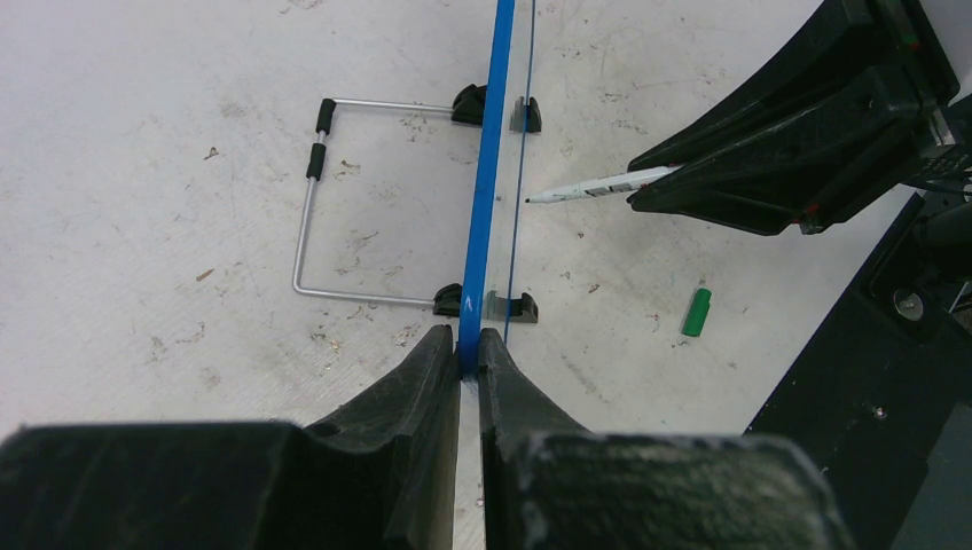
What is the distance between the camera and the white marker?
26.9 cm
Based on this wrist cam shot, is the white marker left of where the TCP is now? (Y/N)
N
